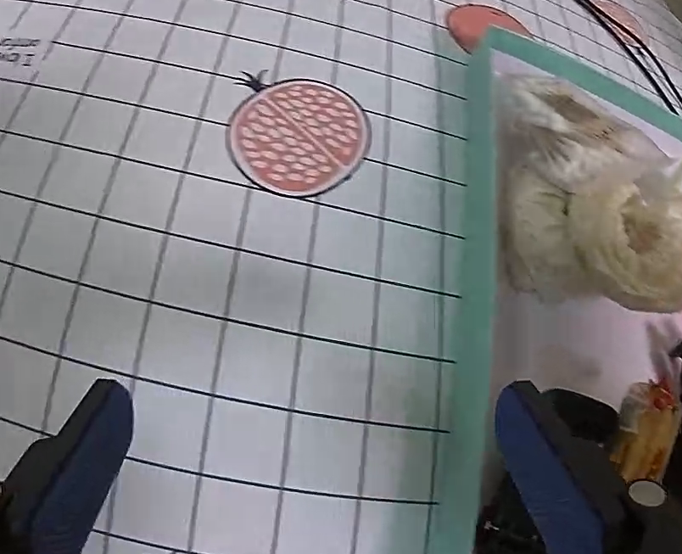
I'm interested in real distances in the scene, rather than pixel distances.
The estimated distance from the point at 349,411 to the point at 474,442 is 49 millimetres.
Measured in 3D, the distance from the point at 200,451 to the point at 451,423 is 99 millimetres.
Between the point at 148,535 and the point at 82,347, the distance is 73 millimetres.
